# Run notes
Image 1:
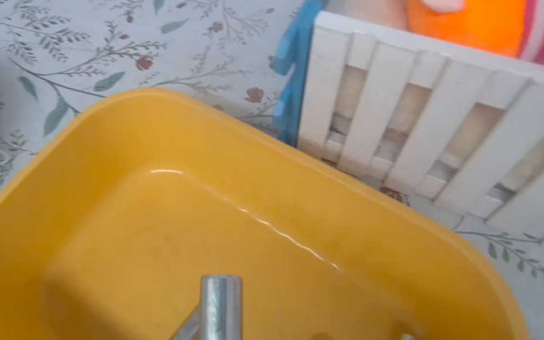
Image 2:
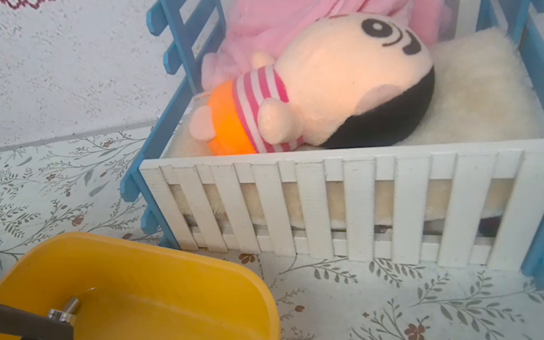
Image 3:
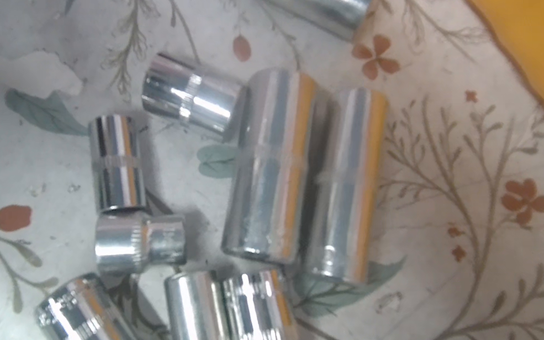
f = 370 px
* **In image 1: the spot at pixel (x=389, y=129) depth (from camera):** 0.23 m
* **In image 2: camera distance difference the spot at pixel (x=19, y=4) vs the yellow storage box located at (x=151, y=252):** 0.23 m
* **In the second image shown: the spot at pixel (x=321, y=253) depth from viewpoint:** 0.31 m
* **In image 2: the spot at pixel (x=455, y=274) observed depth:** 0.29 m
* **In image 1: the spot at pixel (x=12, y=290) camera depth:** 0.19 m
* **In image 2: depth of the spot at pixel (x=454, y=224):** 0.27 m
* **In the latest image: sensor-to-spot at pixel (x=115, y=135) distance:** 0.10 m
